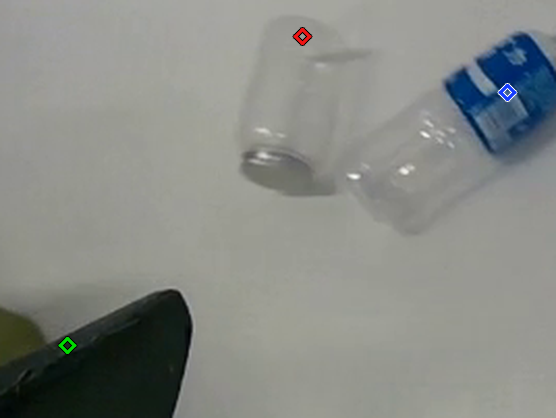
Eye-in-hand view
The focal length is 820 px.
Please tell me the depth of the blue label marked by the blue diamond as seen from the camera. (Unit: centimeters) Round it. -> I'd say 52 cm.
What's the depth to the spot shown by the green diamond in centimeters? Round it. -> About 12 cm.
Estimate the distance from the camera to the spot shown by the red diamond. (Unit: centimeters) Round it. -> 69 cm from the camera.
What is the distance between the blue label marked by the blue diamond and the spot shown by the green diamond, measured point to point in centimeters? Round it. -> That's roughly 45 cm.
